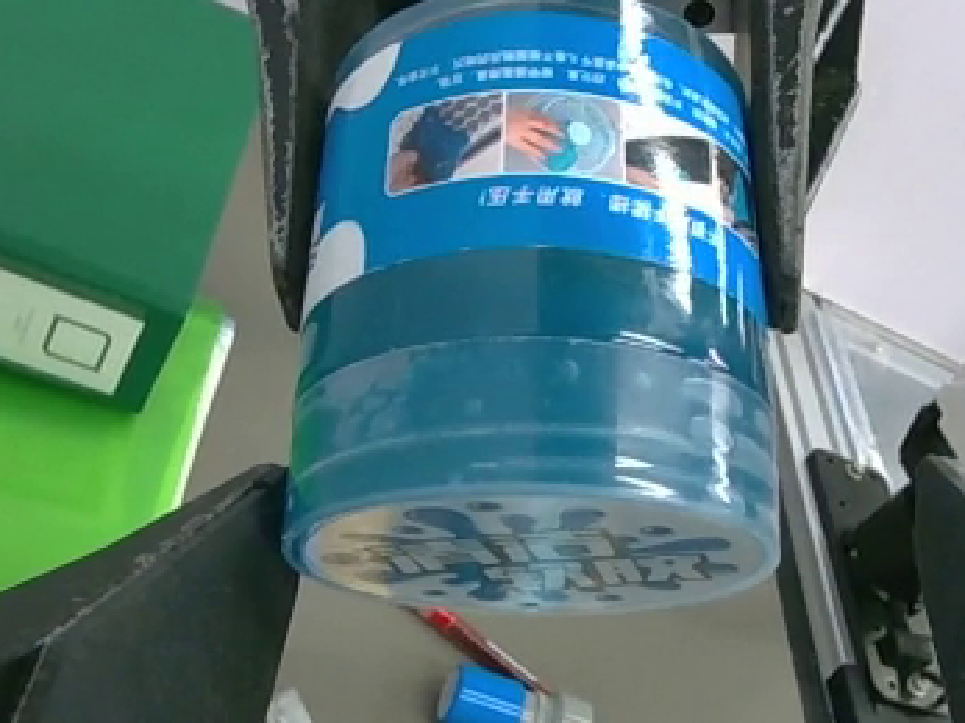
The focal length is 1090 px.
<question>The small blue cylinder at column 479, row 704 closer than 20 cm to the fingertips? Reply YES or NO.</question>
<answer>NO</answer>
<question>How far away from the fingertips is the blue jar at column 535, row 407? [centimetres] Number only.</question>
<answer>3.6</answer>
